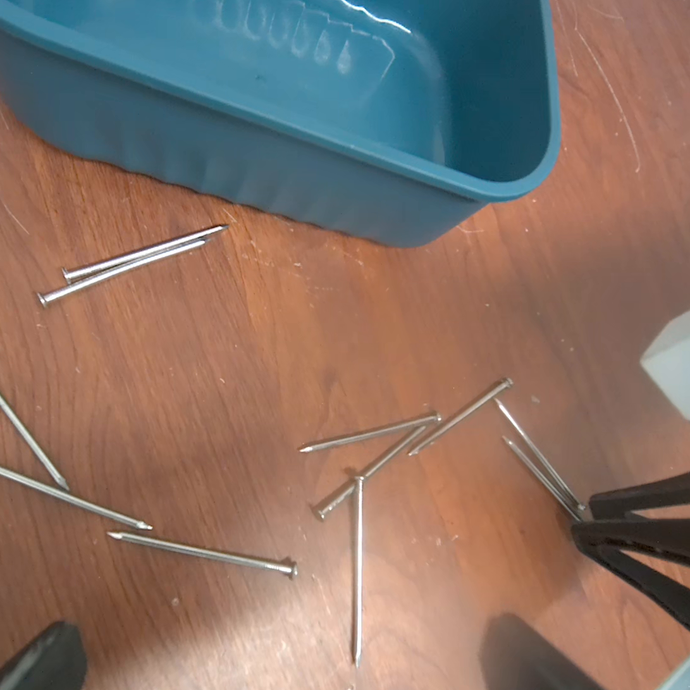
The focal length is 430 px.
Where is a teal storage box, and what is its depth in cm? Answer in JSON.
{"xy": [358, 119], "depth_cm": 23.5}
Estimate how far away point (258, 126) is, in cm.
14.4
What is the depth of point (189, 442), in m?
0.176
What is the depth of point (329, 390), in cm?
20.2
